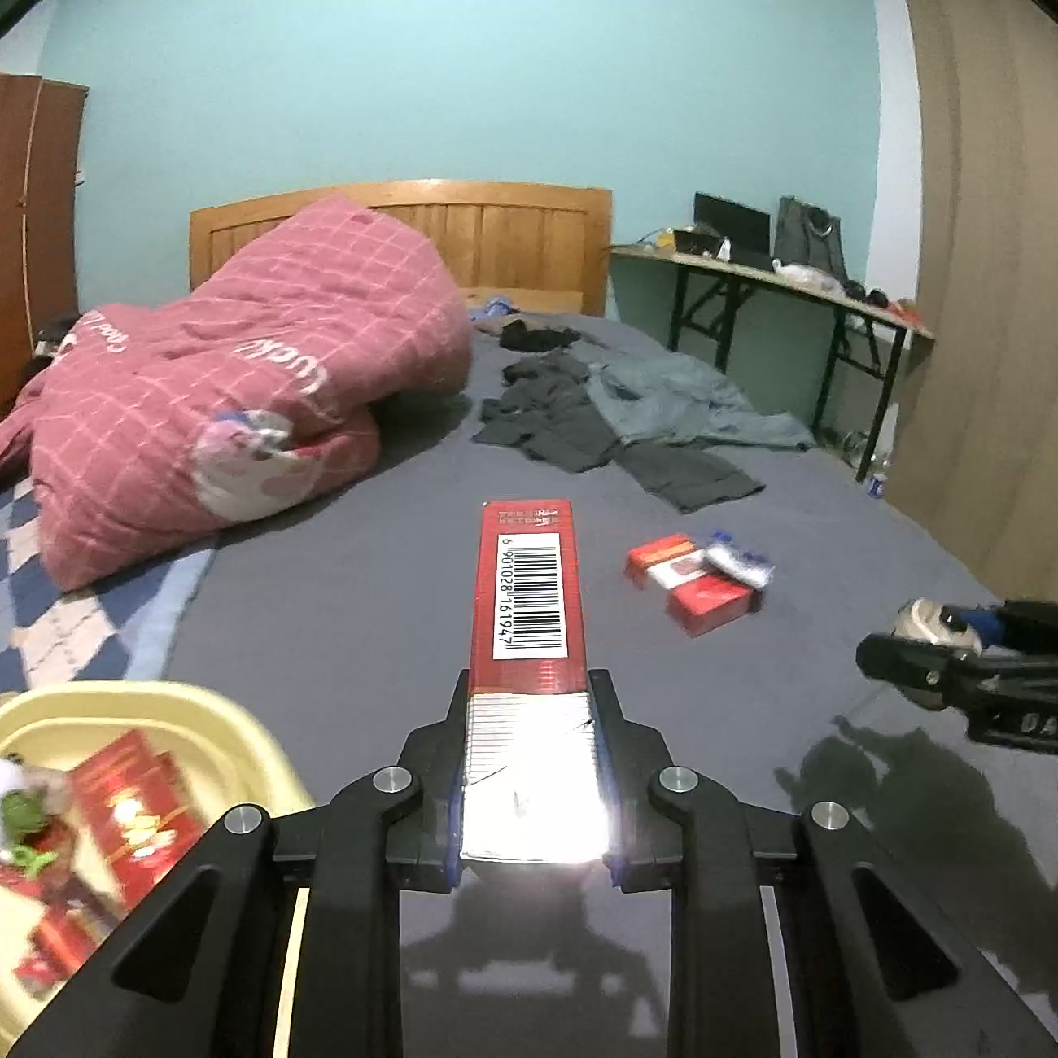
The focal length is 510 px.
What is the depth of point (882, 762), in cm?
21.9
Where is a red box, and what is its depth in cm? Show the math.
Location: (528, 637)
Opposite edges: (475, 596), (579, 596)
Apparent span = 579 - 475 = 104 px
True span ≈ 2.5 cm
Depth = focal length · true span / apparent span = 510 · 2.5 / 104 = 12.3 cm
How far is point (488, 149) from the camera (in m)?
1.219
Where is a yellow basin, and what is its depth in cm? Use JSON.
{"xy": [225, 773], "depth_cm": 20.9}
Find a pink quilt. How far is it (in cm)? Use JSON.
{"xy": [203, 413], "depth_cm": 33.7}
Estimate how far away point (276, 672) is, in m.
0.268
